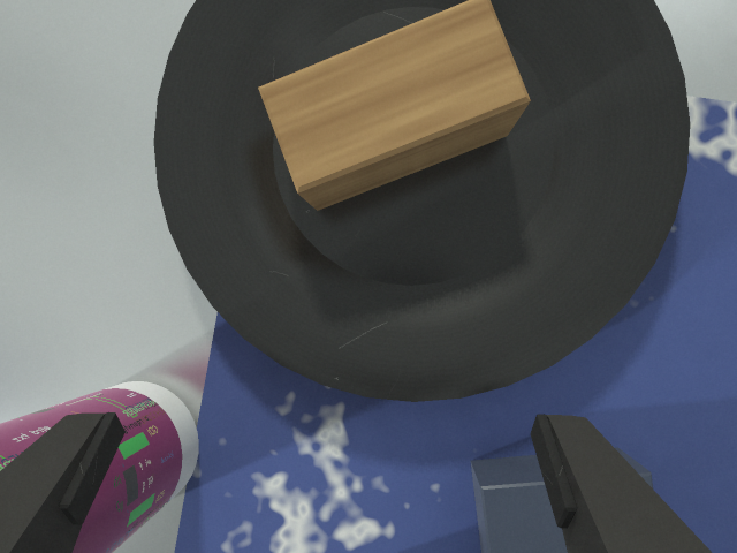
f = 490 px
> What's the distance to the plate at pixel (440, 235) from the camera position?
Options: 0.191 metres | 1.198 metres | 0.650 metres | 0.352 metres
0.191 metres
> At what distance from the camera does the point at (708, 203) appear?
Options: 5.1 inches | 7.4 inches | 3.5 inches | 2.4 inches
7.4 inches
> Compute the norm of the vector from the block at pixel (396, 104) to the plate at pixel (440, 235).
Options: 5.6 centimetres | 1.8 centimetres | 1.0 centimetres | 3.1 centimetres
5.6 centimetres
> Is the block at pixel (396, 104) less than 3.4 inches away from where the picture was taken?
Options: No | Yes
No
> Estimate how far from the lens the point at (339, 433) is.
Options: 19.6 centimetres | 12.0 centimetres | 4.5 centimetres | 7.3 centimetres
19.6 centimetres
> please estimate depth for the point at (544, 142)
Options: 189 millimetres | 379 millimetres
189 millimetres
